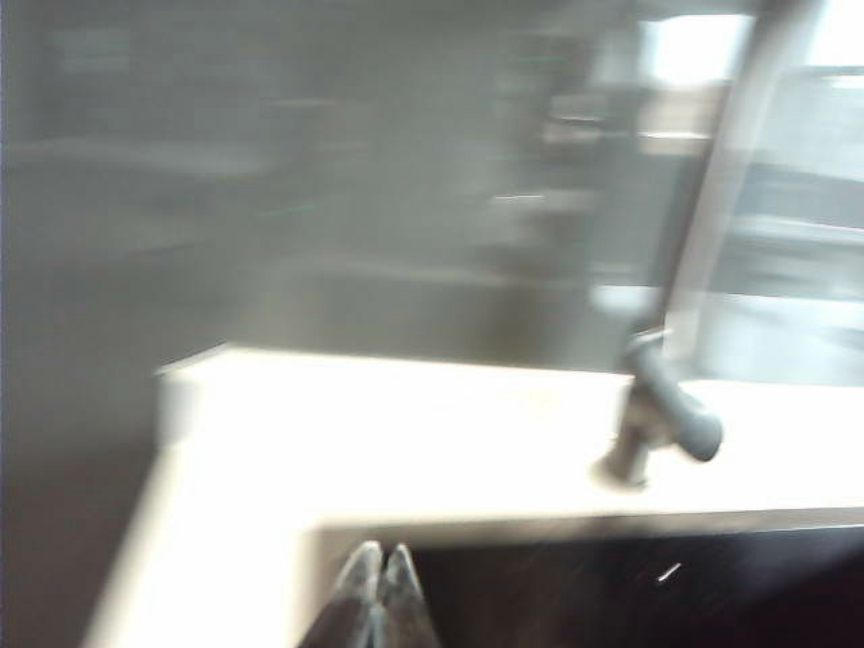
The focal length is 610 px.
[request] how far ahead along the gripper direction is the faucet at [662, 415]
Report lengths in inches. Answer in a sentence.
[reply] The faucet at [662, 415] lies ahead of the gripper tips, along the gripper axis, by 10.5 in.
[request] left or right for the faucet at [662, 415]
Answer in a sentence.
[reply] To grasp the faucet at [662, 415], the jaws have to slide right.
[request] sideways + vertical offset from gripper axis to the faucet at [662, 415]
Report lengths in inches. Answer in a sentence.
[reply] The alignment correction needed for the faucet at [662, 415] in gripper coordinates is 6.0 in right and 6.7 in down.
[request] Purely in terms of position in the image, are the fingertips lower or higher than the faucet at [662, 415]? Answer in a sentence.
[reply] The fingertips are lower in the image.
